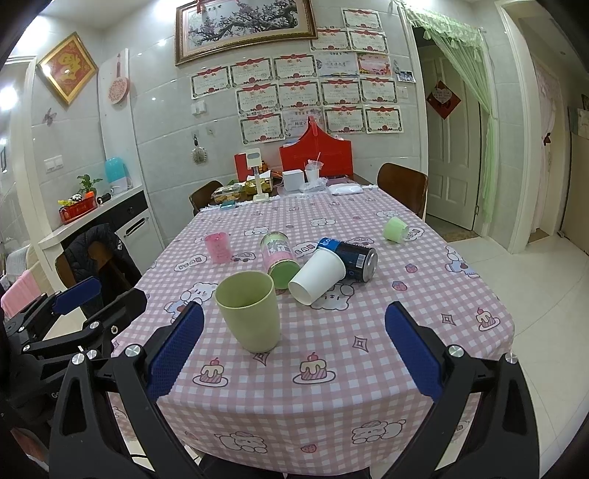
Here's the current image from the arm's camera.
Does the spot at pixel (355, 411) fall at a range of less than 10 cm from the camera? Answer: nope
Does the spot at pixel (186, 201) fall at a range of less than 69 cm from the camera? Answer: nope
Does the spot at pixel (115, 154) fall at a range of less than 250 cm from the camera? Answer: yep
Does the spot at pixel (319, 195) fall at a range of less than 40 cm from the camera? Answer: nope
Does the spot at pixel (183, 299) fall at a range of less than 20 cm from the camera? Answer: nope
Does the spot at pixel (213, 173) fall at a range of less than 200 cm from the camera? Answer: yep
